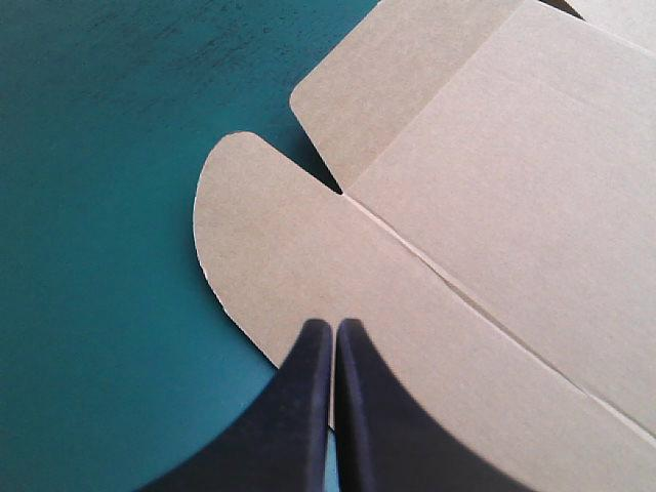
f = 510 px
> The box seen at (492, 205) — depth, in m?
I'd say 0.29 m.
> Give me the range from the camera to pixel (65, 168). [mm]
That's 377 mm.
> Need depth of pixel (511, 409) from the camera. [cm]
24 cm.
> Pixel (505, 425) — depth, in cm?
I'd say 24 cm.
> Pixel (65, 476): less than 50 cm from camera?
Yes
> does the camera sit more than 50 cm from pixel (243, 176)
No
